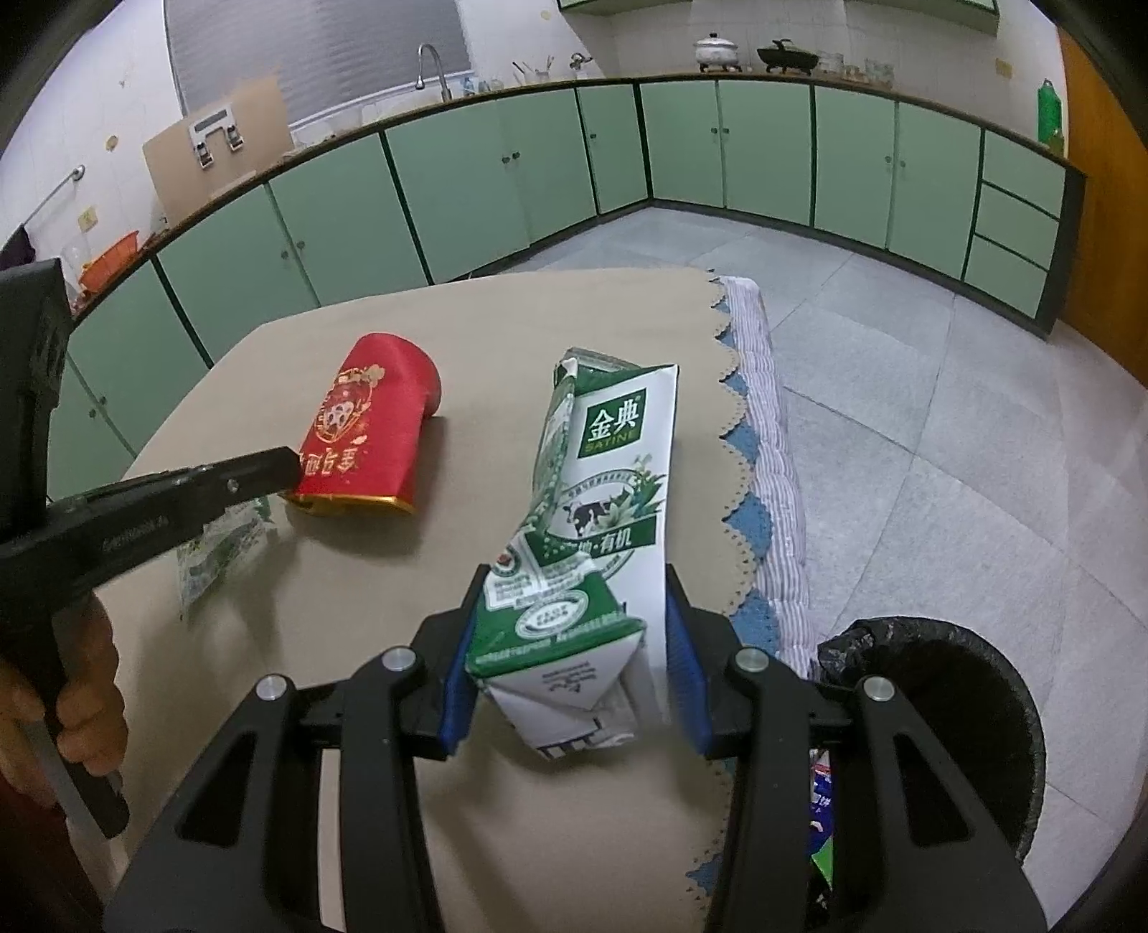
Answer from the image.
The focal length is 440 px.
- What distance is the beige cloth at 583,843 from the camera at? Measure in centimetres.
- Depth: 8.1 cm.
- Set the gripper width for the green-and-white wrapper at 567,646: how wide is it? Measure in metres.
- roughly 0.040 m
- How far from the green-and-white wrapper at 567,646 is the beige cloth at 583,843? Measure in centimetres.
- I'd say 5.9 cm.
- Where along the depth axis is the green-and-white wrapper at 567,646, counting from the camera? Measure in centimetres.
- The depth is 8.4 cm.
